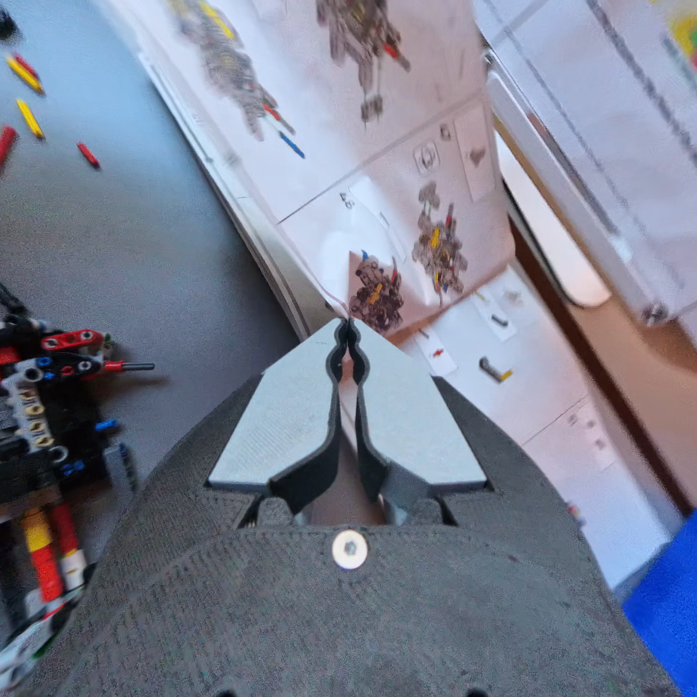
Pick the farther one: the model @ (37,396) or the surface at (65,212). Use a full sentence. -> Of the model @ (37,396) and the surface at (65,212), the one with the larger depth is the surface at (65,212).
How far away does the surface at (135,308) sit from the point where this was shot, in metres? A rough figure will do. Use a full sentence. -> The range from the camera to the surface at (135,308) is 0.19 metres.
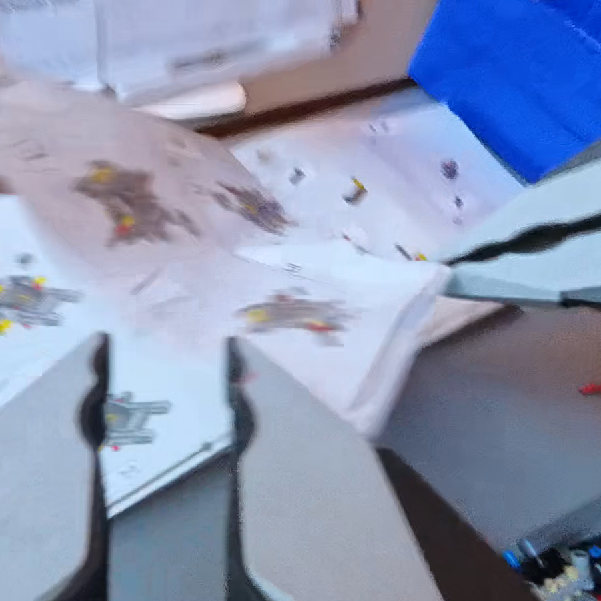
Pick the farther one: the held page @ (119,179) or the blue bin @ (569,48). Use a full sentence. -> Of the held page @ (119,179) and the blue bin @ (569,48), the one with the larger depth is the blue bin.
How far away does the surface at (309,500) sit from the point where this was shot, in metres? A rough figure will do. Use a full sentence. -> The range from the camera to the surface at (309,500) is 0.08 metres.
